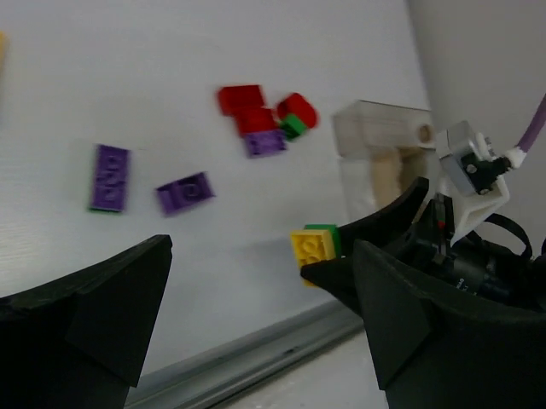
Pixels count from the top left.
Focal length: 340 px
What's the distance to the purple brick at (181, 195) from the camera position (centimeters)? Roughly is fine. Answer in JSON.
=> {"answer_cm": 35}
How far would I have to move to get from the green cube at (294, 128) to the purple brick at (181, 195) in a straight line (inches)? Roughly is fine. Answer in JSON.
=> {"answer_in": 8}
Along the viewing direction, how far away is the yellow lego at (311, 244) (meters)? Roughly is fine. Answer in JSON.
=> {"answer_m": 0.30}
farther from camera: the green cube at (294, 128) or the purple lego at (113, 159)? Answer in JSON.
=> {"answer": "green cube"}
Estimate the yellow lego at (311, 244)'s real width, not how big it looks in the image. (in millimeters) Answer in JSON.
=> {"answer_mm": 36}
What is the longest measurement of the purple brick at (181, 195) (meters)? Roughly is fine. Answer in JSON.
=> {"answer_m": 0.05}
